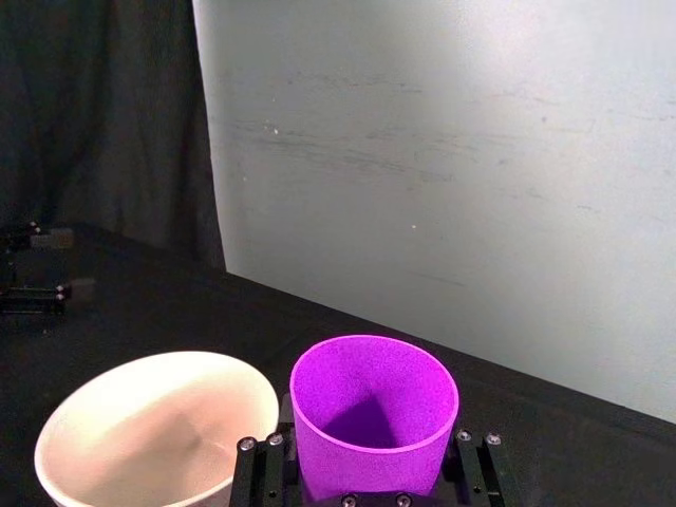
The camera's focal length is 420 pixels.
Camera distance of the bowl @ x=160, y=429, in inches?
12.1 inches
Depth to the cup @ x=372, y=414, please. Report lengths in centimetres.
14.8 centimetres
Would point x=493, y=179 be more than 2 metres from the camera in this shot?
no
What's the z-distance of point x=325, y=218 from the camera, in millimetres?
860 millimetres
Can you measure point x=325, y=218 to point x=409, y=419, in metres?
0.733 metres
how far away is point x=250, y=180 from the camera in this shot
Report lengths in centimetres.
92.9 centimetres
